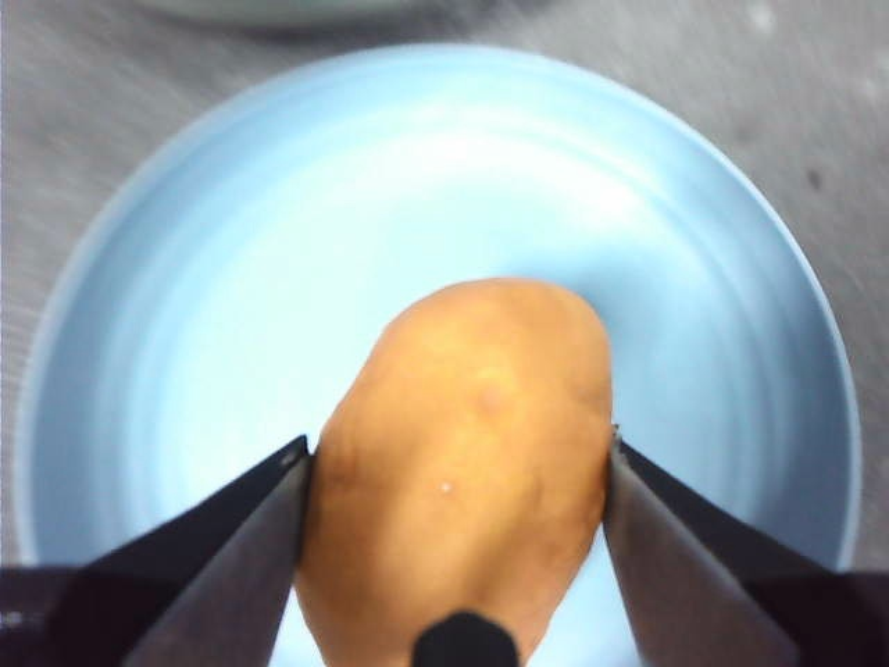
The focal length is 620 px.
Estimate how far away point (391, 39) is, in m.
0.20
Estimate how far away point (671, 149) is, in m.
0.17
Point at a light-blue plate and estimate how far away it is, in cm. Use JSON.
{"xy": [227, 298], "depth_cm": 17.7}
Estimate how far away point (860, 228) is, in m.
0.18
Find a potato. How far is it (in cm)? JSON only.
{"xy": [459, 492], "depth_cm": 9.6}
